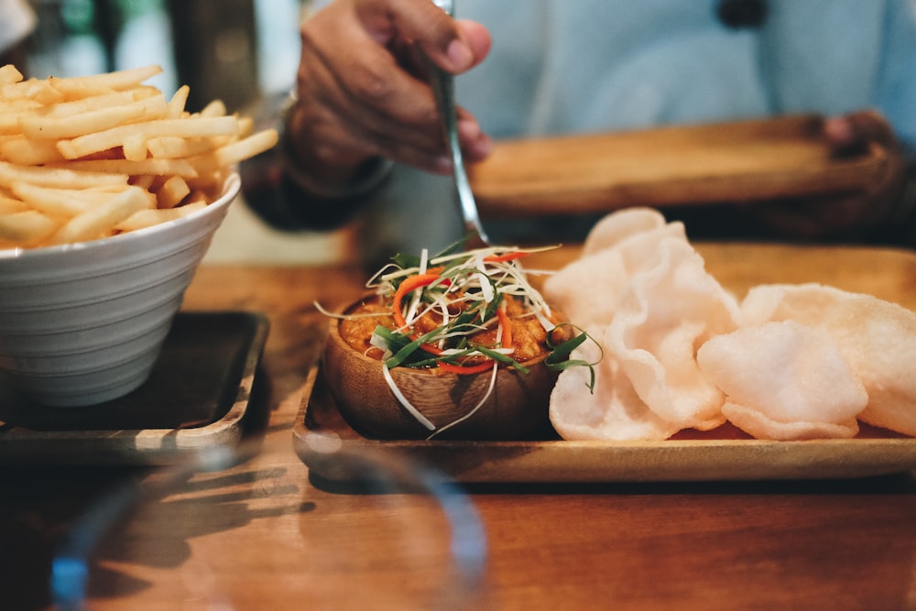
**Question:** Is the wooden tray near (667, 167) or is the wooden bowl near (433, 398) the farther one from the camera?
[A] the wooden tray
[B] the wooden bowl
**Answer:** [A]

**Question:** Is the spring onion strip near (475, 407) or is the point at (522, 49) the farther one from the camera?
[A] the point at (522, 49)
[B] the spring onion strip near (475, 407)
**Answer:** [A]

**Question:** Is the shredded vegetable garnish or is the point at (786, 136) the farther one from the camera?
[A] the shredded vegetable garnish
[B] the point at (786, 136)
**Answer:** [B]

**Question:** Checking: how far is the spring onion strip near (475, 407) from the point at (501, 488)?
[A] 0.038m
[B] 0.026m
[C] 0.054m
[D] 0.018m
**Answer:** [A]

